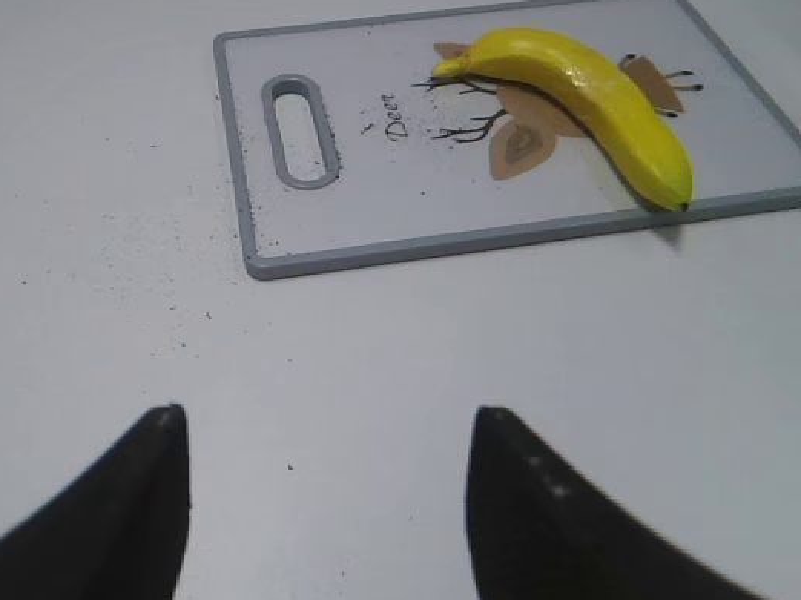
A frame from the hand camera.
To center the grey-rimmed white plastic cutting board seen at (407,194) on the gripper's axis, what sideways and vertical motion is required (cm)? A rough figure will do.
Right by 5 centimetres / down by 5 centimetres.
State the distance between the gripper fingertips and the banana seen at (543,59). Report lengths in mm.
432 millimetres.
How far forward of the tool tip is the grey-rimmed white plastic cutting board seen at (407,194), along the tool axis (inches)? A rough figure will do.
13 inches.
